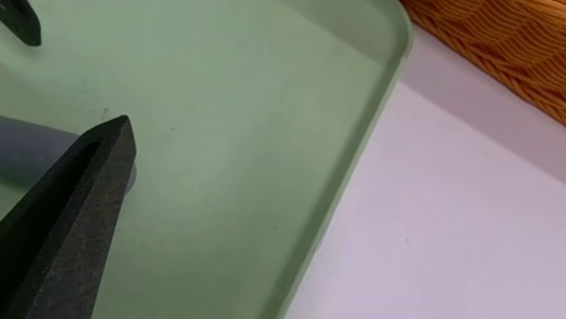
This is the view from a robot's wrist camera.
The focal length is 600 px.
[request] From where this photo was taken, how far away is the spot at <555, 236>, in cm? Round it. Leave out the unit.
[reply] 31
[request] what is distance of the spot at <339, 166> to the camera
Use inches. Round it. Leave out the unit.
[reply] 11
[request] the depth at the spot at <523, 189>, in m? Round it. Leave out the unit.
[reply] 0.32
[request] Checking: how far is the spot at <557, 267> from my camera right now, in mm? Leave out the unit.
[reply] 307
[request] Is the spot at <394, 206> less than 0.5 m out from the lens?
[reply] Yes.
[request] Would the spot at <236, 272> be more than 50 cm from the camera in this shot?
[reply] No.
